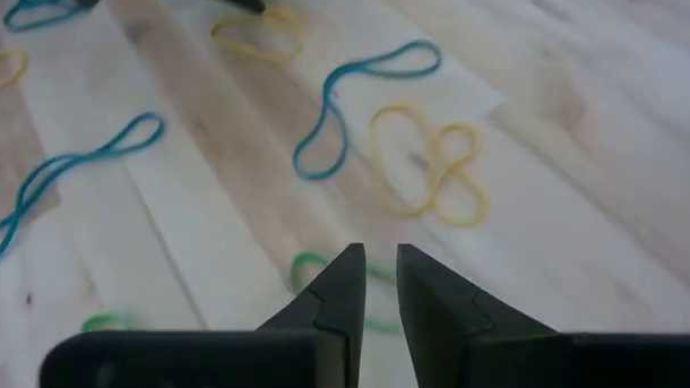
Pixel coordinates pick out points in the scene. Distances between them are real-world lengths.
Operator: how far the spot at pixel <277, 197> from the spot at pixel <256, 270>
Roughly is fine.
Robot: 4 centimetres
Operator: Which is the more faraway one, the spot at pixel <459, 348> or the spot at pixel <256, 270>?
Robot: the spot at pixel <256, 270>
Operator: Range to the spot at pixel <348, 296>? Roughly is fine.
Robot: 7 centimetres
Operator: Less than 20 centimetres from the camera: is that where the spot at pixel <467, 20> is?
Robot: no
